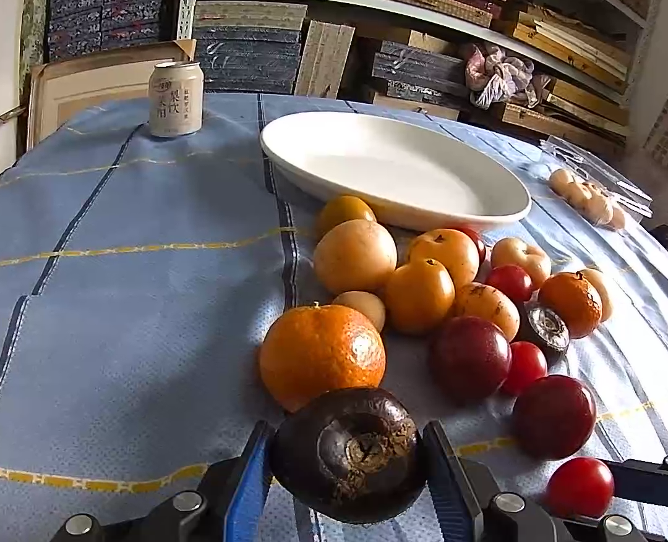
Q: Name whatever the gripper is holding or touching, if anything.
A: a dark, round, shiny object
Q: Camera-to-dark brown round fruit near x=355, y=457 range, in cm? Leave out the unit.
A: 9.8
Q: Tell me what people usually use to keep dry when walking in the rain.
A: People usually use an umbrella or a raincoat to keep dry in the rain.
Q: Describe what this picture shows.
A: A gripper reaches over a table with a blue cloth, where assorted round fruits lie near a white oval plate and a drink can, with stacked boxes and boards in the background.
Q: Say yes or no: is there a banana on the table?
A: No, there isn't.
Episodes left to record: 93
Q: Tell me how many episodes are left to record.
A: There are 93 episodes left to record.
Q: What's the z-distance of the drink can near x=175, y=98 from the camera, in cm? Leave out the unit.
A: 37.3
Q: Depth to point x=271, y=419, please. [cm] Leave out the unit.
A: 14.5
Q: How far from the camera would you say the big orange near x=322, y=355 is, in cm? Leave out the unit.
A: 12.6
